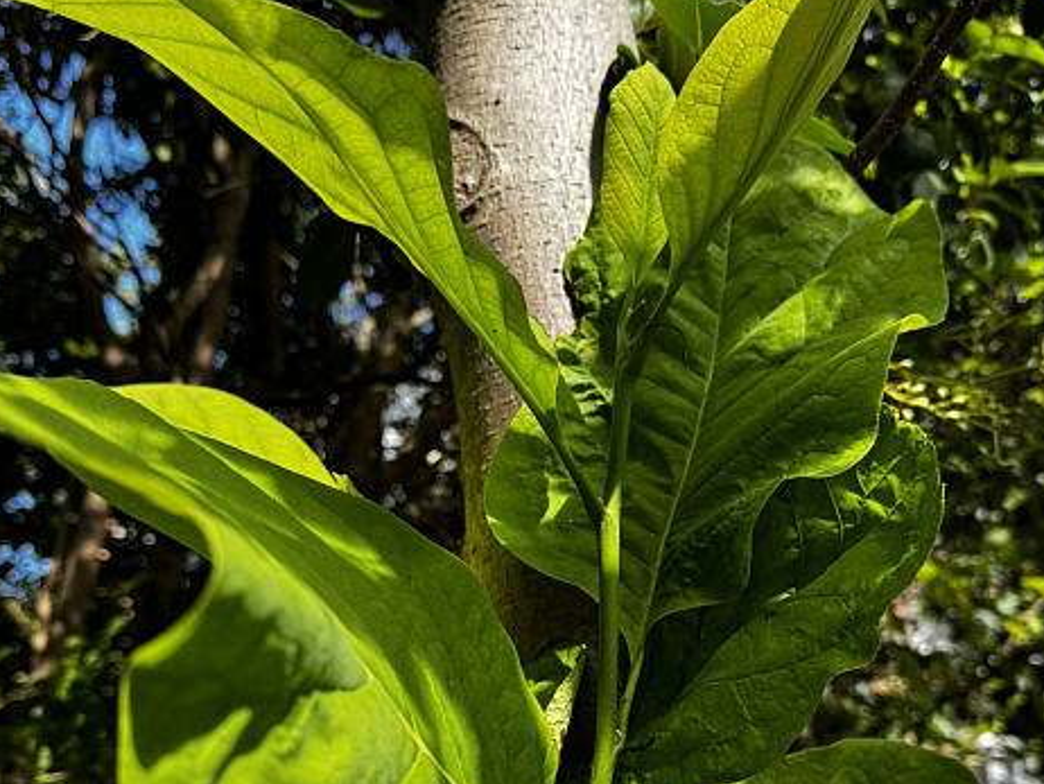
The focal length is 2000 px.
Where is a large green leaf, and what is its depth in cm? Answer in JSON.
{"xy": [731, 394], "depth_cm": 77.0}
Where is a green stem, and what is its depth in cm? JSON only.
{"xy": [604, 715], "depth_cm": 72.0}
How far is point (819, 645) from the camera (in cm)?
73.2
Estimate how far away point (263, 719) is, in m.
0.490
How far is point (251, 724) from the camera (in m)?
0.487
